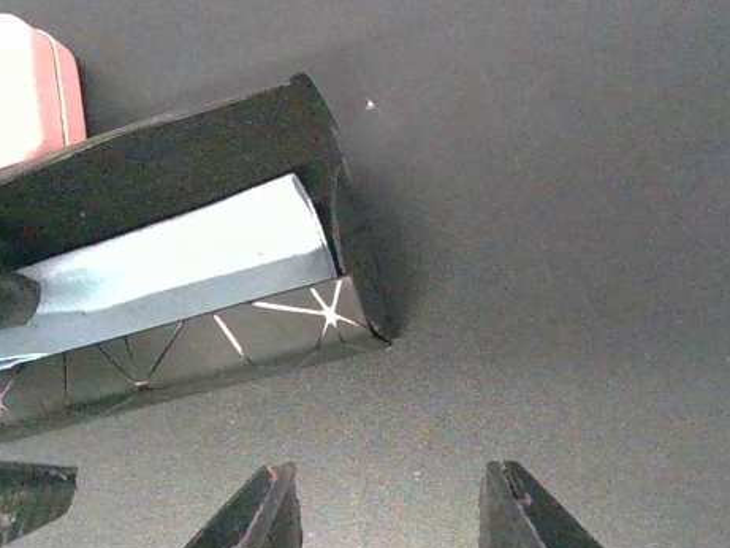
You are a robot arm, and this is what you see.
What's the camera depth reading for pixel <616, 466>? 176 millimetres.
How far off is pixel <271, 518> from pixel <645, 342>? 138 millimetres.
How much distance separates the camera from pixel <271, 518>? 79 millimetres.
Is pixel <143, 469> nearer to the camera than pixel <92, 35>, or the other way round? Pixel <143, 469>.
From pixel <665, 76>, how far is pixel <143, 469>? 215 millimetres.
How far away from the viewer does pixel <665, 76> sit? 191 millimetres.
